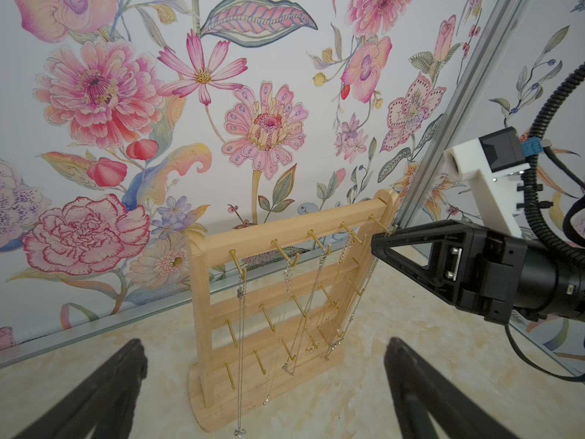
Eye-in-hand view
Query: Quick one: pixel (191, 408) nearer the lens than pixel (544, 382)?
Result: Yes.
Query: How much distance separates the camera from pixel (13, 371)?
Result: 0.312 metres.
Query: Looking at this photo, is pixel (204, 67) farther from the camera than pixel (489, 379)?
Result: No.
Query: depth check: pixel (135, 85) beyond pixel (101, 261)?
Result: No.
